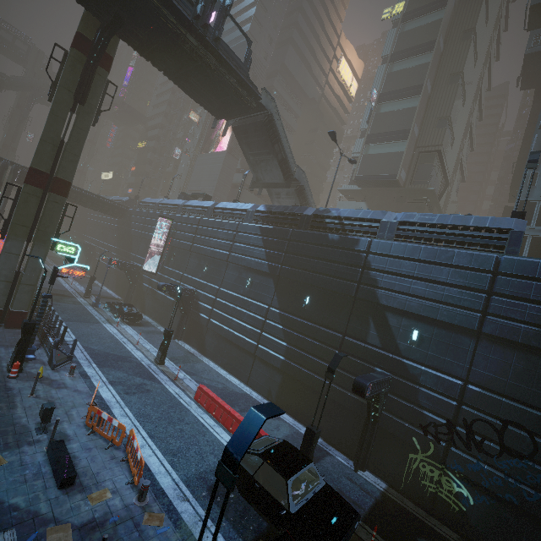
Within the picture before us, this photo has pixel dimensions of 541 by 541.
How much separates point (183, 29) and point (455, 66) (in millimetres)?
36161

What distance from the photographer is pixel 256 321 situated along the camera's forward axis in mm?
20203

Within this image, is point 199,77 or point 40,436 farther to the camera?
point 199,77

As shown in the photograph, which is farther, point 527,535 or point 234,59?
point 234,59

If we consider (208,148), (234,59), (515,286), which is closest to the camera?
(515,286)

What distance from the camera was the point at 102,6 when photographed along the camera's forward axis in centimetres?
1570

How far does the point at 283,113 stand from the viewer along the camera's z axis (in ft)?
168

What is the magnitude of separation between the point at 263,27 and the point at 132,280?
161 feet

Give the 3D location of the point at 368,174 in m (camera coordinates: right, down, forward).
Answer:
(13.08, -12.75, 35.94)

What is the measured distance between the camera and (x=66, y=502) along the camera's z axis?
776cm

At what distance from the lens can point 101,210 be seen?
38219mm

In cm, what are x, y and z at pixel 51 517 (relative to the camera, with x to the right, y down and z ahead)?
(-587, 664, 726)

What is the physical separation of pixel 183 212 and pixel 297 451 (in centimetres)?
2758

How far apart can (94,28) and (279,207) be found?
54.8 feet

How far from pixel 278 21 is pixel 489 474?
67.1m

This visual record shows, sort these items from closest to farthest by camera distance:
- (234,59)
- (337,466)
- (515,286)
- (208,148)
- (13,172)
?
(515,286) < (337,466) < (234,59) < (13,172) < (208,148)

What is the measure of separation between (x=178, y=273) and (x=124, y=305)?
5.98 m

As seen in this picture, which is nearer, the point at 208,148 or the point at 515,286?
the point at 515,286

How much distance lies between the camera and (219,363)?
21.9m

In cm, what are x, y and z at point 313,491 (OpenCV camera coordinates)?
(133, 688, 841)

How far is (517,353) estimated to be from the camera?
11352 mm

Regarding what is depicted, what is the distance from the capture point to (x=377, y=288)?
1549 cm

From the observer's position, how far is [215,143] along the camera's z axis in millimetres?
56469
